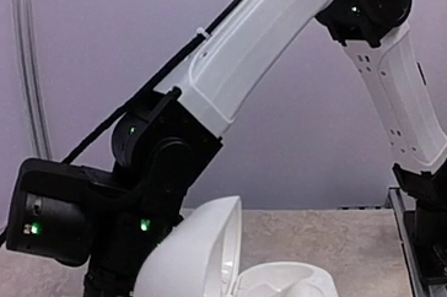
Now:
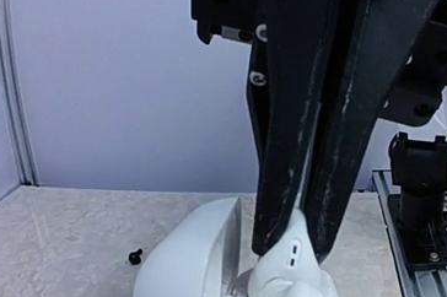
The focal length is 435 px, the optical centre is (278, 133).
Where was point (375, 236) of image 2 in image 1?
[390, 251]
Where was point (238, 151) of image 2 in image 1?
[258, 169]
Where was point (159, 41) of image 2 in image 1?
hidden
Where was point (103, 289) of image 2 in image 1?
out of view
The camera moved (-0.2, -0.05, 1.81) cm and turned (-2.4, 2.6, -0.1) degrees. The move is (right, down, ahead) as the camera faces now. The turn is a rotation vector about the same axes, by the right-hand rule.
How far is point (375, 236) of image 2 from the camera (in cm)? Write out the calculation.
Same point in image 1: (390, 251)
Lens distortion: too large to triangulate
Estimated depth: about 58.5 cm
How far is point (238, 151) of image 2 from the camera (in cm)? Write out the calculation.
Same point in image 1: (258, 169)
Lens distortion: small
Corrected for the turn = (258, 169) rotated by (2.4, -2.6, 0.1) degrees = (238, 151)
Shift in x = 238 - 238 = 0 px, too small to triangulate
Estimated depth: about 80.5 cm
